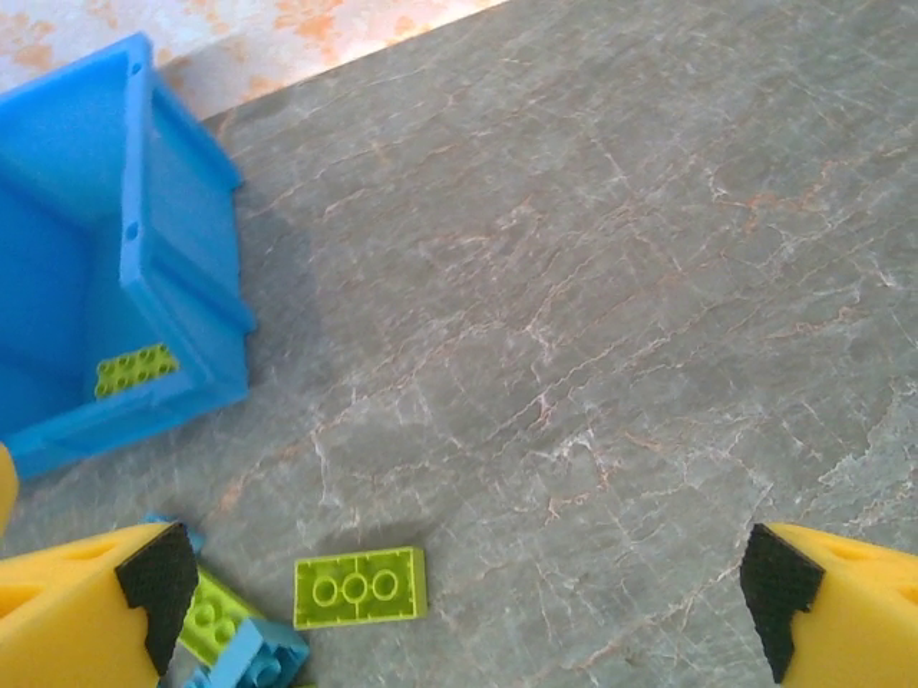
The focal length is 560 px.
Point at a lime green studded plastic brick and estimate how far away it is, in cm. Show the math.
Pixel: (370, 586)
Opposite edges: (294, 594), (425, 581)
Size in the image = sqrt((425 - 294)^2 + (594 - 581)^2) = 132 px
Actual size: about 6.7 cm
Depth = focal length * actual size / size in the image = 560 * 6.7 / 132 = 28.4 cm
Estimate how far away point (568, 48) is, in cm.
42.3
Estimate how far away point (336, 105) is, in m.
0.46
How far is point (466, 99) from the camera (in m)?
0.43
